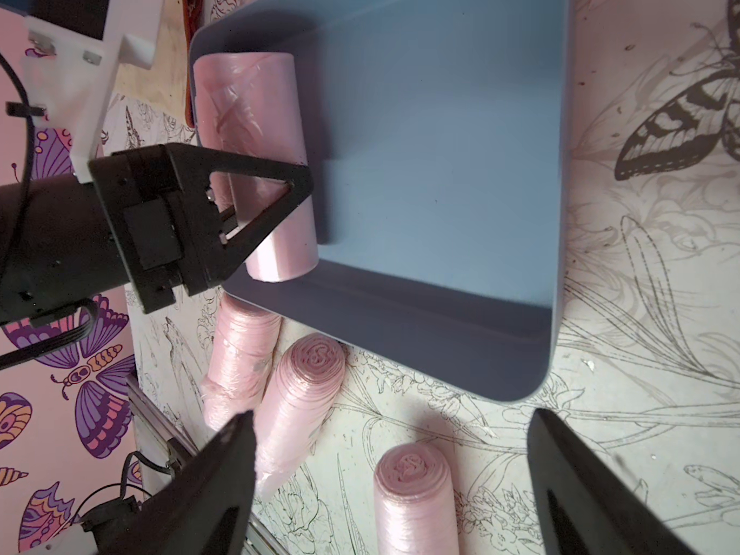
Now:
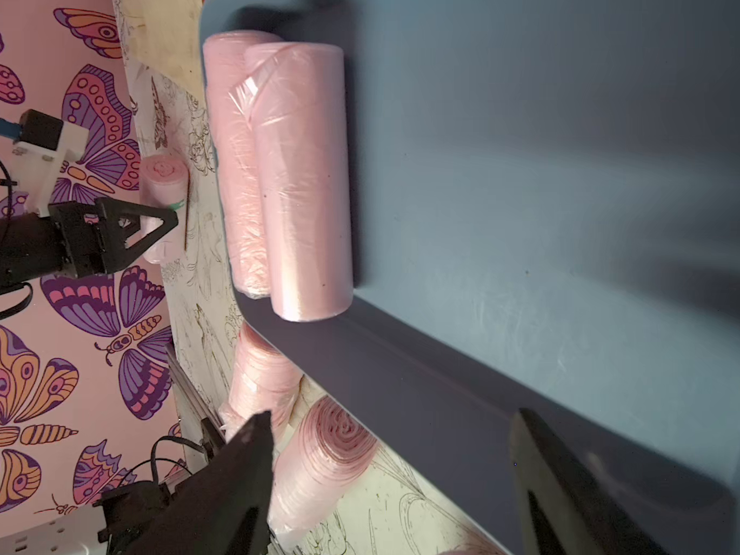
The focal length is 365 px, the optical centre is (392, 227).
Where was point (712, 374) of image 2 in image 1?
[539, 236]
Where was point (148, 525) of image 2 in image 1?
[118, 534]
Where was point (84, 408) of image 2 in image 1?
[36, 448]
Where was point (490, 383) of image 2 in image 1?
[421, 293]
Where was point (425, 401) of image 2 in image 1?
[375, 315]
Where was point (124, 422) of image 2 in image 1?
[79, 462]
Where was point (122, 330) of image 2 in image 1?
[81, 361]
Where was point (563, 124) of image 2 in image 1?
[447, 98]
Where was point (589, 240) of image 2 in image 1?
[469, 170]
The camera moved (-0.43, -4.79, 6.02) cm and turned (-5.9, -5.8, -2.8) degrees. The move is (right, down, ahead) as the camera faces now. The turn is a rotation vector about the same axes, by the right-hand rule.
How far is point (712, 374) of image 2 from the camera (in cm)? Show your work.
Same point in image 1: (539, 236)
Lens distortion: small, but non-square pixels can throw off triangulation
Depth: about 10.3 cm
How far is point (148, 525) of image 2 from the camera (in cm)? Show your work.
Same point in image 1: (118, 534)
Lens distortion: small, but non-square pixels can throw off triangulation
Depth: about 40.2 cm
